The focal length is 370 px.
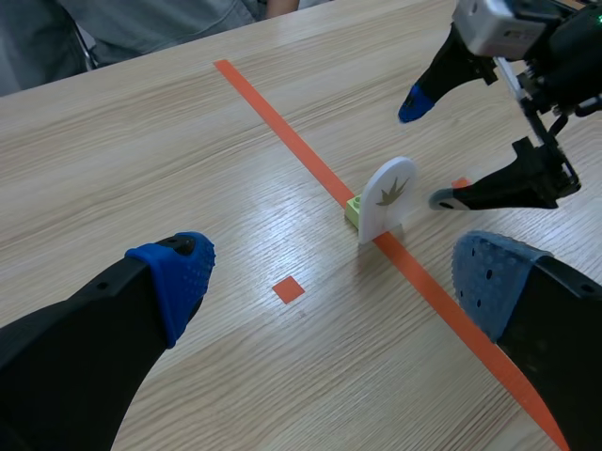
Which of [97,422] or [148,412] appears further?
[148,412]

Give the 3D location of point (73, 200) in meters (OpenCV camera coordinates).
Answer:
(-0.216, -0.030, 0.344)

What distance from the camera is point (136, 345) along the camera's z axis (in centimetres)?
8.6

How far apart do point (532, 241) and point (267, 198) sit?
25.1 centimetres

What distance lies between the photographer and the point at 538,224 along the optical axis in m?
0.351

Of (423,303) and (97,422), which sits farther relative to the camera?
(423,303)

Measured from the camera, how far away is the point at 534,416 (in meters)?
0.262

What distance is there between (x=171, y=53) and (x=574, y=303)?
1.694 ft

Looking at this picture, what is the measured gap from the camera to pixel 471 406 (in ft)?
0.866

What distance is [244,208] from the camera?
0.347 m

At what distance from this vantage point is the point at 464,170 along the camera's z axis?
0.383 metres

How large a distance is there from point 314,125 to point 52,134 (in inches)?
11.00

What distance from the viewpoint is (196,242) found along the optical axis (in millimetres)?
108

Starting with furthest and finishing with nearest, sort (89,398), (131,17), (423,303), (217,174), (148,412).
(131,17) > (217,174) > (423,303) > (148,412) > (89,398)

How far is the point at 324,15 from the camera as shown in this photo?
20.78 inches

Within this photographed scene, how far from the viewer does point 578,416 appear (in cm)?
7.5

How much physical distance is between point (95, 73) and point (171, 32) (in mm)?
243

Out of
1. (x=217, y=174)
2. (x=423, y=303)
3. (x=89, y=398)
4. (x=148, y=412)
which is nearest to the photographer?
(x=89, y=398)

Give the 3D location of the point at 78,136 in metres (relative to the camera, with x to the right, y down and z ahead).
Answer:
(-0.238, -0.102, 0.387)

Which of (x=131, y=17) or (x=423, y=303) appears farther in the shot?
(x=131, y=17)

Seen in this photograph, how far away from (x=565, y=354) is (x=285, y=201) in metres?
0.291

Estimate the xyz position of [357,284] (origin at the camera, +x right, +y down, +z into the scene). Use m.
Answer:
(0.045, 0.043, 0.311)

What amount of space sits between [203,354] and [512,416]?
0.228 m
